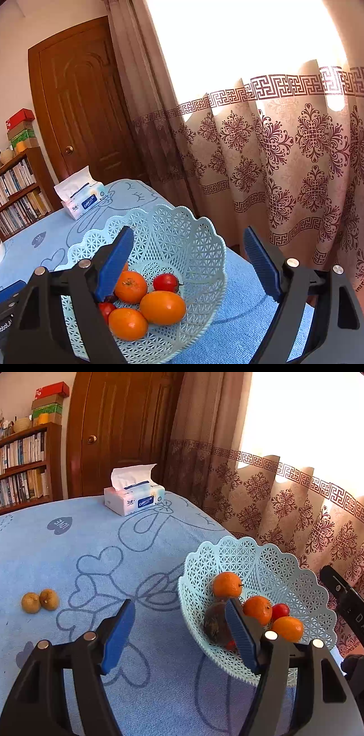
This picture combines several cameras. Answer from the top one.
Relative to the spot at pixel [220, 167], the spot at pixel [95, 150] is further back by 484 mm.
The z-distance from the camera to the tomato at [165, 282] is 156 mm.
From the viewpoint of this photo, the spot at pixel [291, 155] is 319 mm away.
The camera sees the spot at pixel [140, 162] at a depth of 1432 mm.
